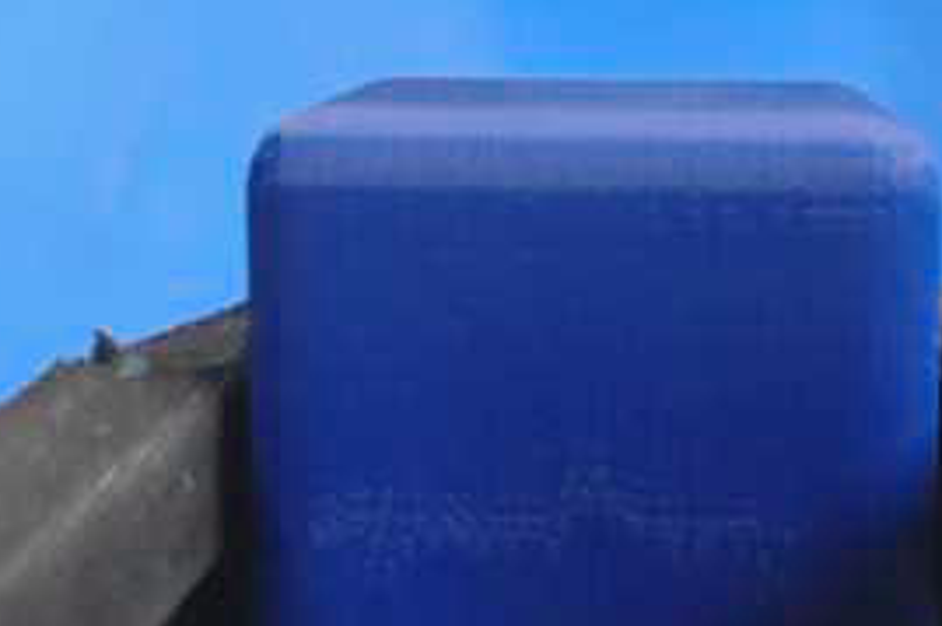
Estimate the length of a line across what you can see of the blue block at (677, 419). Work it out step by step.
Physical size ≈ 4.2 cm
Edges: (250, 419), (936, 419)
Apparent size = 936 - 250 = 686 px
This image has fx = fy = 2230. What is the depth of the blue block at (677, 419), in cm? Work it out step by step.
Distance from the camera = focal length * physical size / apparent size = 2230 * 4.2 / 686 = 13.7 cm
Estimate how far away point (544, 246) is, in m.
0.135
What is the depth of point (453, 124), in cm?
13.7
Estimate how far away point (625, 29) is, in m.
0.579
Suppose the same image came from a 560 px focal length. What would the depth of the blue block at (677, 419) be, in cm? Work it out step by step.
Distance from the camera = focal length * physical size / apparent size = 560 * 4.2 / 686 = 3.4 cm
